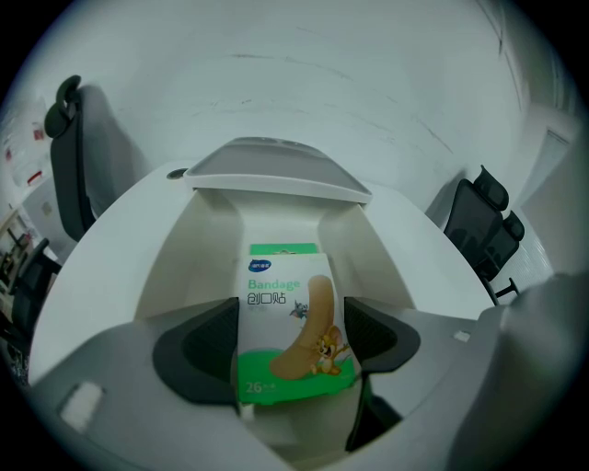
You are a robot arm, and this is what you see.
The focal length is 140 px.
Query: Is the distance from the camera to pixel (372, 194) smaller than the distance from the camera to pixel (389, 272)?
Result: No
Query: What's the camera depth reading for pixel (414, 223) (m)? Leave out the unit.
Result: 0.328
Query: Pixel (312, 281) or pixel (342, 132), which one's closer?
Result: pixel (312, 281)
Query: Tell me which of pixel (398, 150) and pixel (375, 308) is more distant from the lens.
Result: pixel (398, 150)
Query: Based on this photo, what's the distance between pixel (312, 281) and pixel (342, 132) (m)? Leave out the unit.
Result: 0.472
